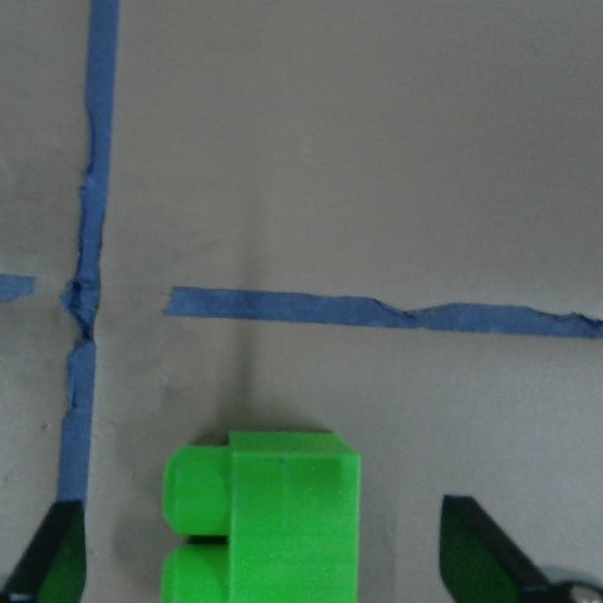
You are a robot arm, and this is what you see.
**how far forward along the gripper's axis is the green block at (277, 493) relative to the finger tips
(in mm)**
9mm.

